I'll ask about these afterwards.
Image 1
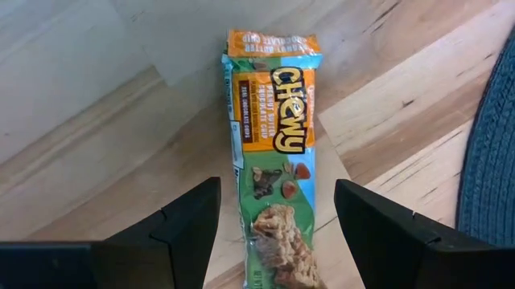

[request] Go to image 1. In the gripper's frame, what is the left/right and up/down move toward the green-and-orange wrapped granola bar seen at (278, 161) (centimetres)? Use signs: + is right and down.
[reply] (-0.3, -1.5)
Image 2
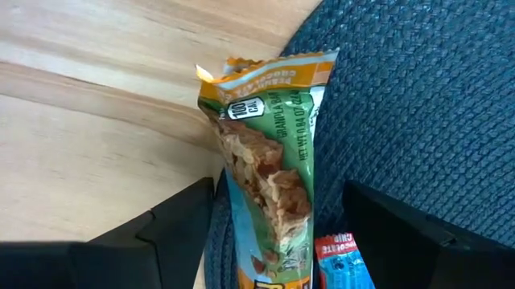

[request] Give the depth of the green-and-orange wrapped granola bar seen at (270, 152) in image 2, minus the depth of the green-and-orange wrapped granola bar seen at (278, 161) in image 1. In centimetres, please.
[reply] -2.4
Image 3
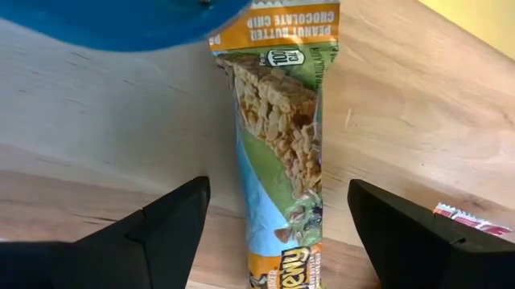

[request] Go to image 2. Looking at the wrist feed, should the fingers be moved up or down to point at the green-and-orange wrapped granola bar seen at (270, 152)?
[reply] up
